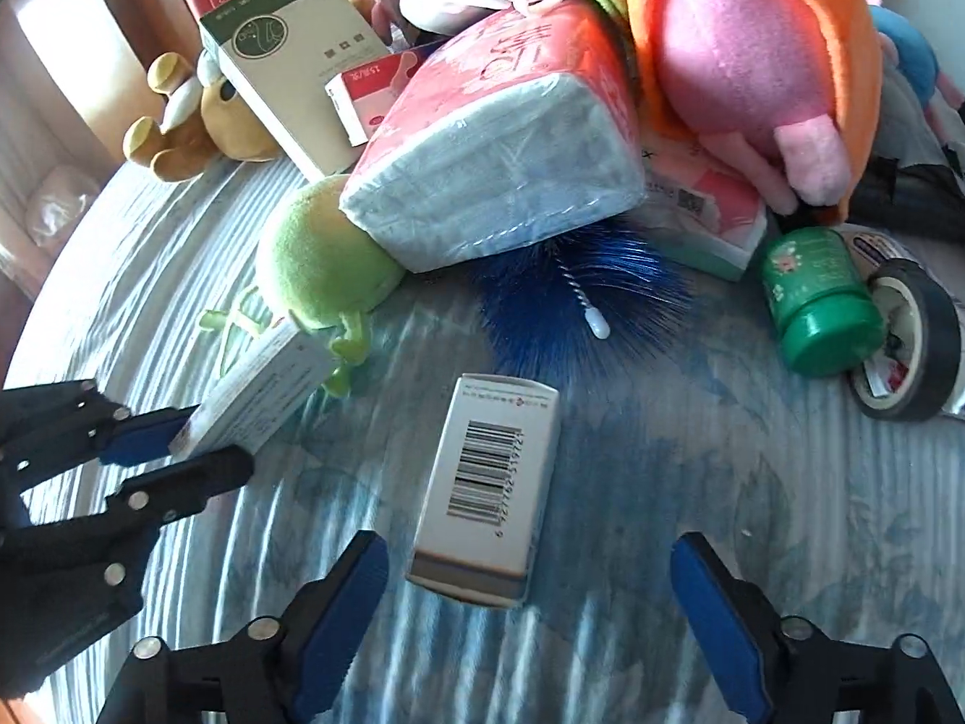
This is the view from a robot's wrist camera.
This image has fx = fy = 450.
Input: Along its longest axis, how long is the white barcode box?
Output: 2.4 inches
Input: How wide does the white barcode box measure?
Output: 1.2 inches
Input: Compute the norm of the vector from the blue brush at column 589, row 285 to the white barcode box at column 491, row 480.
Output: 2.5 inches
